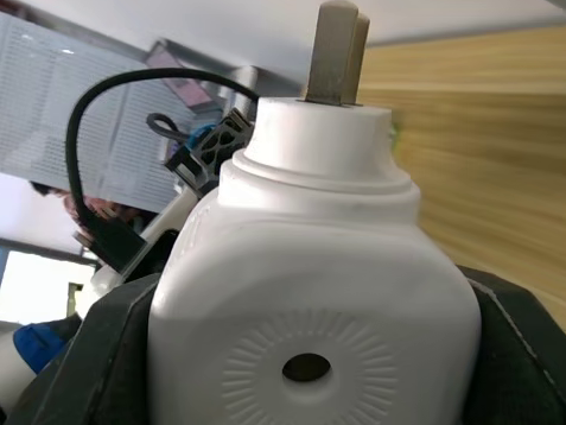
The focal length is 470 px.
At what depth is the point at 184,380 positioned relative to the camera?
0.07 m

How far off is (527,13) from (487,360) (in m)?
0.42

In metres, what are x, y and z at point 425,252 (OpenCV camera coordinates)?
(0.022, 0.006, 0.074)

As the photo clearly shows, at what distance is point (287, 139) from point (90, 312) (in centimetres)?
4.4

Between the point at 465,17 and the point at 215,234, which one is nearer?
the point at 215,234

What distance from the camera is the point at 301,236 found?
70mm

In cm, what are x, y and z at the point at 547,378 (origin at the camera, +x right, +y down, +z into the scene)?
(3.5, 2.2, 6.1)

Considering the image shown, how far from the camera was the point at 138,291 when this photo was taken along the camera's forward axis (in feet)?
0.27

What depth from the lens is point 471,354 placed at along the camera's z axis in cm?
7.8

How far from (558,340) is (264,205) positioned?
4.8 centimetres

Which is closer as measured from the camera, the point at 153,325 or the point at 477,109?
the point at 153,325

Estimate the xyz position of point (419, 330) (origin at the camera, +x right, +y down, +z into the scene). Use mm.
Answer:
(22, 19, 74)

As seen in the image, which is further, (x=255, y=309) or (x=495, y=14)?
(x=495, y=14)

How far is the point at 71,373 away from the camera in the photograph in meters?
0.06

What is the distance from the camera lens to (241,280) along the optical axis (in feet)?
0.23

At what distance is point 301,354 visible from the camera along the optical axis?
3.06 inches

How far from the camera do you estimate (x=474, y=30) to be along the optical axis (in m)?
0.48

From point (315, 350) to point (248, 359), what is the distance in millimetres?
11

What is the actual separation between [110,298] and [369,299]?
0.147ft

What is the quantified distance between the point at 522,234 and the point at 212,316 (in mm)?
332

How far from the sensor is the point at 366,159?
75 mm
